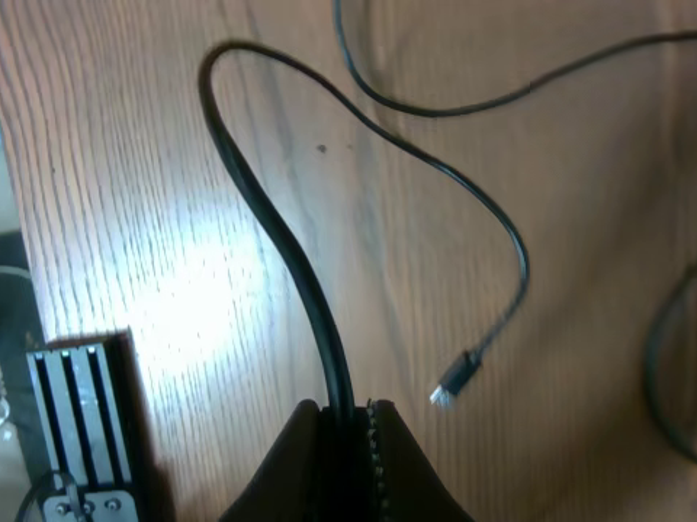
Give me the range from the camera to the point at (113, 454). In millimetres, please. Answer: Around 334 mm.
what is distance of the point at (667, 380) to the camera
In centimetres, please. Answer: Around 31.7 cm.
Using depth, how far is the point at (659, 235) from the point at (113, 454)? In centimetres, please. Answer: Around 40.4 cm.
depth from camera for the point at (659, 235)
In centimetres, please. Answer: Around 30.8 cm.
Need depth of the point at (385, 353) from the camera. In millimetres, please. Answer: Around 331 mm.
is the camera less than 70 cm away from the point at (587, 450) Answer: Yes.
